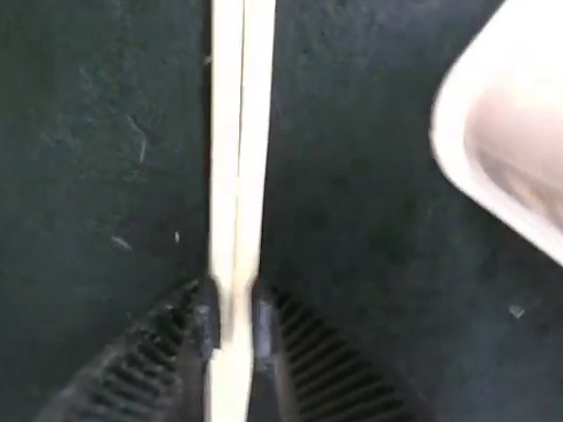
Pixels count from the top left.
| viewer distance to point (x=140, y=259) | 12.2 cm |
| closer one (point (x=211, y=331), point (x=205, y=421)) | point (x=211, y=331) |
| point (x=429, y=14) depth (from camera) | 11.2 cm |
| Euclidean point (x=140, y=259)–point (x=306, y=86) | 5.5 cm |
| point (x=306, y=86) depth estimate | 11.4 cm |
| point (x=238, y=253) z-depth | 12.4 cm |
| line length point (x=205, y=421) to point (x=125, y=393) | 5.2 cm |
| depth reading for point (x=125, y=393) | 9.1 cm |
